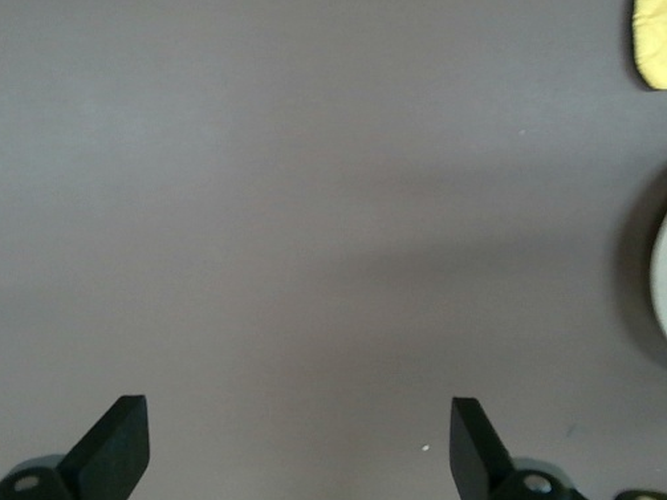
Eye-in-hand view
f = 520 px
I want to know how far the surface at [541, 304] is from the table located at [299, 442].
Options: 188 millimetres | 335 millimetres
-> 335 millimetres
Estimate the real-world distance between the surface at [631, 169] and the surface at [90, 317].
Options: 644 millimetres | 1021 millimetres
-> 644 millimetres
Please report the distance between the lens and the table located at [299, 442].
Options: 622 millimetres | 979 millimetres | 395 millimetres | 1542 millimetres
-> 622 millimetres
